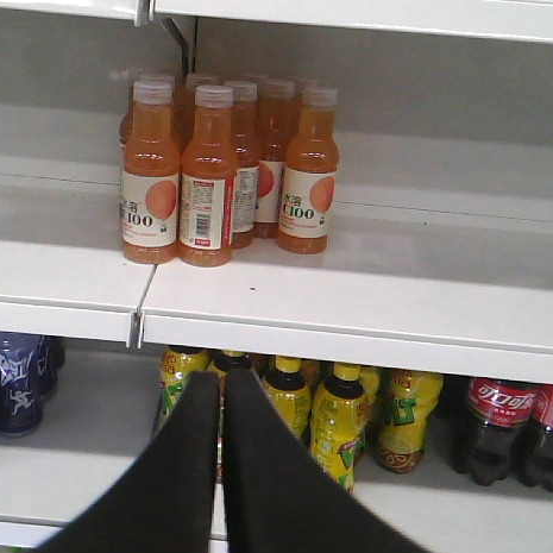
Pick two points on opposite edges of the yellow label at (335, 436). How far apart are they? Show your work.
True size ≈ 5.7 cm
Opposite edges: (312, 432), (360, 442)
Size in pixels = sqrt((360 - 312)^2 + (442 - 432)^2) = 49 px
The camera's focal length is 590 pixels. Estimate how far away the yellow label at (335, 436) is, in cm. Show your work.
Depth = focal length * true size / size in pixels = 590 * 5.7 / 49 = 68.6 cm
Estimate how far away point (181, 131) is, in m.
0.659
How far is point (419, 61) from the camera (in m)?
0.787
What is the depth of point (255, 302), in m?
0.612
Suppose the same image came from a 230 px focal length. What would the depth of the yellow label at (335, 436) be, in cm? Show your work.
Depth = focal length * true size / size in pixels = 230 * 5.7 / 49 = 26.8 cm
